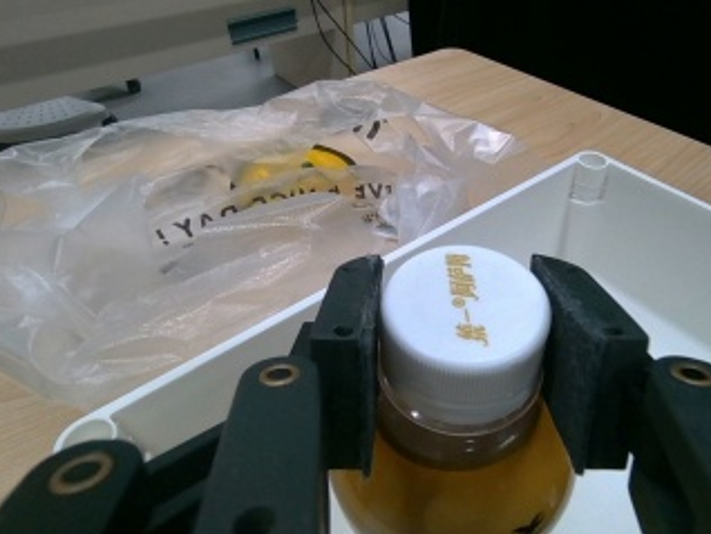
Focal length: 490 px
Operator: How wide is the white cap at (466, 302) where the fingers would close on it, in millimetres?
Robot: around 28 millimetres
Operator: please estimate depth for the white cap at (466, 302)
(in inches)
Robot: around 3.4 inches
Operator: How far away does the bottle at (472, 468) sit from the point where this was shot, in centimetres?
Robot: around 8.4 centimetres
